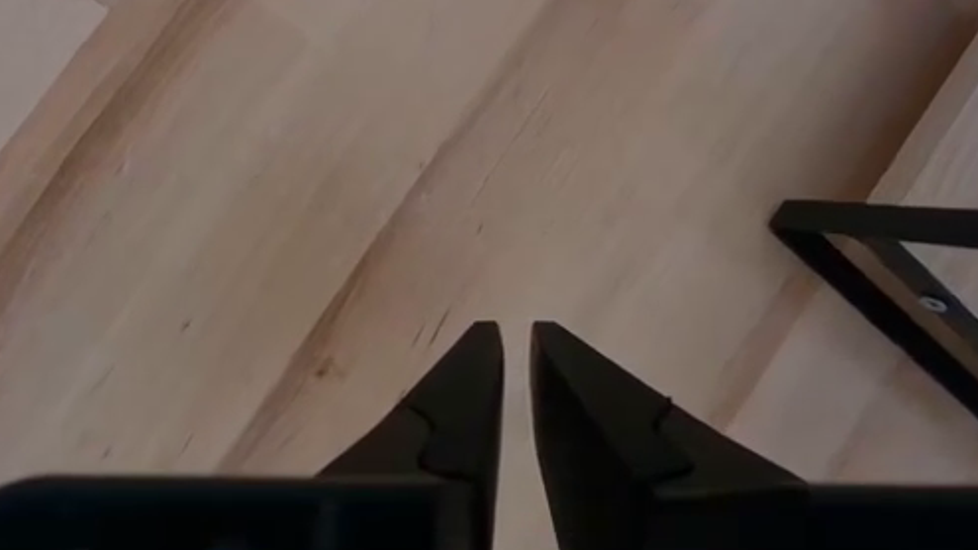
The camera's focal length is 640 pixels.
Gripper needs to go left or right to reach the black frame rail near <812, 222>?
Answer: Right
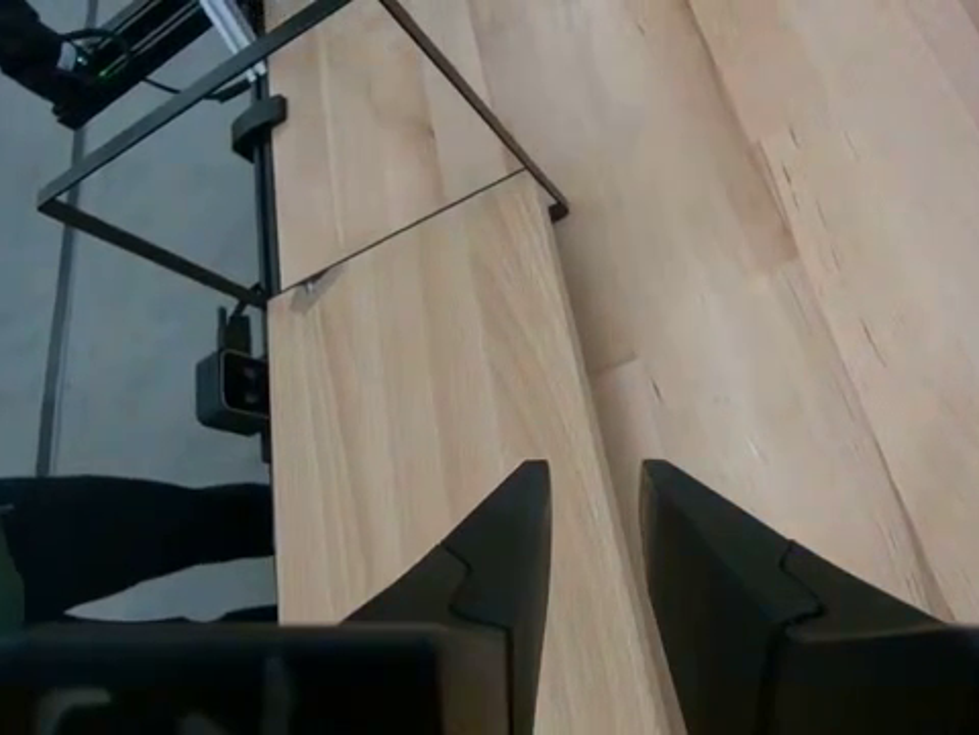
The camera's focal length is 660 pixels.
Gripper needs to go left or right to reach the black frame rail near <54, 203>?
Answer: Left
